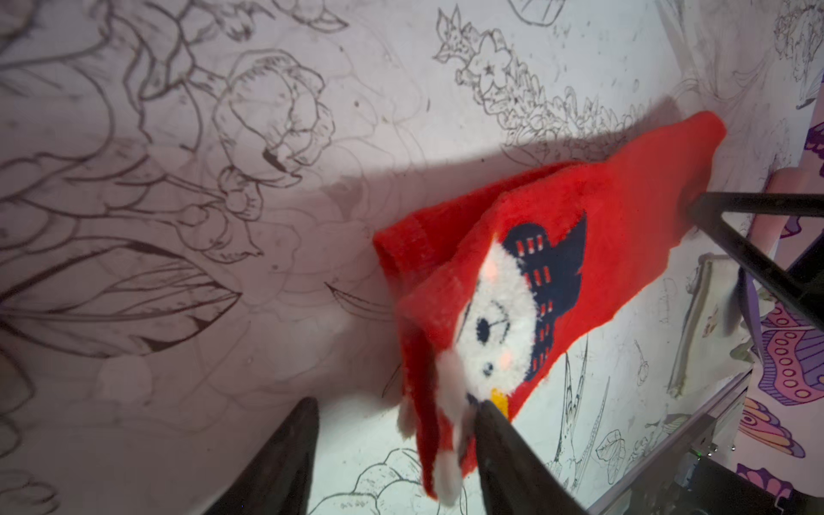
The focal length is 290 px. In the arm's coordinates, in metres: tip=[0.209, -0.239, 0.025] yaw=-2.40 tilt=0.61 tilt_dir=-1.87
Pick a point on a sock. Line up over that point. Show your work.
Sock: at (513, 267)
Where the gripper would land: (377, 389)
Error right in the picture ≈ 0.037 m
Error up in the picture ≈ 0.045 m
Picture right, in the arm's axes = (cos(yaw), sin(yaw)) = (cos(-2.40), sin(-2.40)) = (-0.737, -0.675)
Picture up, in the arm's axes = (-sin(yaw), cos(yaw)) = (0.675, -0.737)
Move = error right · picture right + error up · picture up = 0.037 · (-0.737, -0.675) + 0.045 · (0.675, -0.737) = (0.003, -0.058) m
Goal = tip + move = (0.209, -0.239) + (0.003, -0.058) = (0.212, -0.297) m
Distance to move = √(0.003² + (-0.058)²) = 0.058 m
Lined up before the move (within 0.02 m)? 0.058 ≥ 0.02, so no
